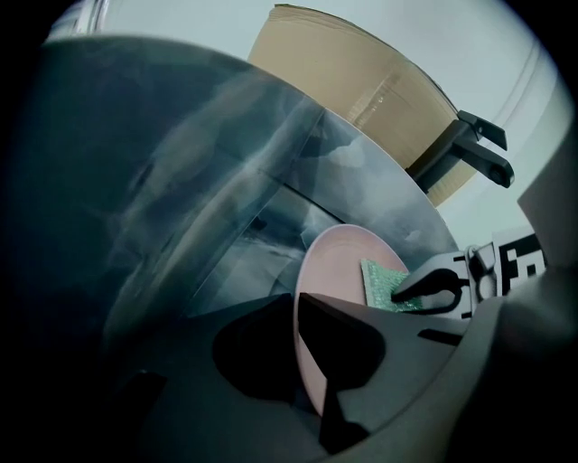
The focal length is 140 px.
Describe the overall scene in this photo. A wide-angle wrist camera looks past dark gripper jaws that hold a pink, plate-like disc upright. On the right, a second gripper with black-and-white markers presses a green, sponge-like piece against the disc. Behind them are a grey, marble-look surface, a cardboard box and a pale wall.
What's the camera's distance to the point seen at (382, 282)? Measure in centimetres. around 15.8 centimeters
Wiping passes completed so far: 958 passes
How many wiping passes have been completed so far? 958 passes
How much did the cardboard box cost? The photo can't tell us that.
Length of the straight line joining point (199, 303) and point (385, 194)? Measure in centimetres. around 24.8 centimeters
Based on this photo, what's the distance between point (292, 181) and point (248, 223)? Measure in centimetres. around 11.0 centimeters
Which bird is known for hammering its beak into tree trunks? The woodpecker is known for hammering its beak into tree trunks.
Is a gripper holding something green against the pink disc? Yes, a gripper is holding a green piece against it.
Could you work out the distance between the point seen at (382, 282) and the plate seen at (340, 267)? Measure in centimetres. around 7.2 centimeters
